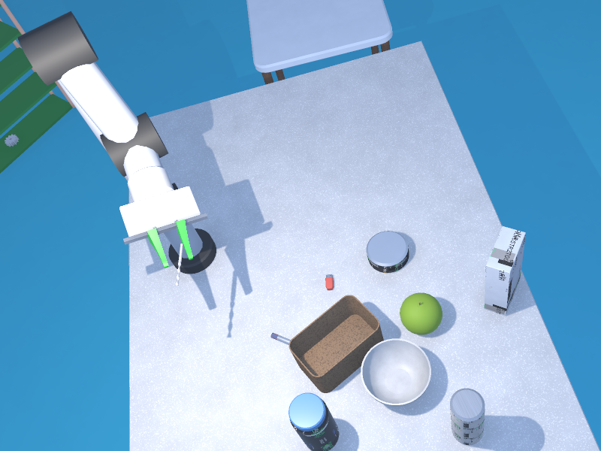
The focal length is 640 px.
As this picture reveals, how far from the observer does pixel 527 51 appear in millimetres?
2421

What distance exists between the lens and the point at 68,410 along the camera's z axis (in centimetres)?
198.1

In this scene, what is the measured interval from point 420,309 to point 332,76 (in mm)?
749

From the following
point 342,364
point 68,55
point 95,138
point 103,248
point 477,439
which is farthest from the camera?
point 95,138

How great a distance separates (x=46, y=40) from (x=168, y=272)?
25.06 inches

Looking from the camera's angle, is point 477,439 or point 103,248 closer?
point 477,439

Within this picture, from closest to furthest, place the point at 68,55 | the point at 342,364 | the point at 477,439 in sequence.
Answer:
the point at 68,55 → the point at 477,439 → the point at 342,364

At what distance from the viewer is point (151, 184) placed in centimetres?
100.6

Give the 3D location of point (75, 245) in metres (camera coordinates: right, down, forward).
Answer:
(-0.822, 0.073, 2.355)

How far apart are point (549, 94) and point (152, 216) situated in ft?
5.75

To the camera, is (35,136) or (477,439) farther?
(35,136)

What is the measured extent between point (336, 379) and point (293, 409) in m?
0.15

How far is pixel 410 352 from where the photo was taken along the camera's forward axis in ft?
3.86

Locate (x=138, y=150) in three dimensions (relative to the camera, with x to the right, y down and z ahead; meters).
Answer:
(-0.261, -0.120, 1.037)

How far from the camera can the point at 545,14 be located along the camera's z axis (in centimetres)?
251.2

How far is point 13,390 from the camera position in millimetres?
2062

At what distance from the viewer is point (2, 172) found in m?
2.67

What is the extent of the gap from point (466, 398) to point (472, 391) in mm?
15

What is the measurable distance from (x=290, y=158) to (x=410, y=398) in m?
0.65

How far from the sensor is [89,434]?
6.298 ft

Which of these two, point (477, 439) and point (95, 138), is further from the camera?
point (95, 138)

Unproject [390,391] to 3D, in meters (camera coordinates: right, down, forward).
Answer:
(0.163, 0.302, 1.168)

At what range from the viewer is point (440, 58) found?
2499mm
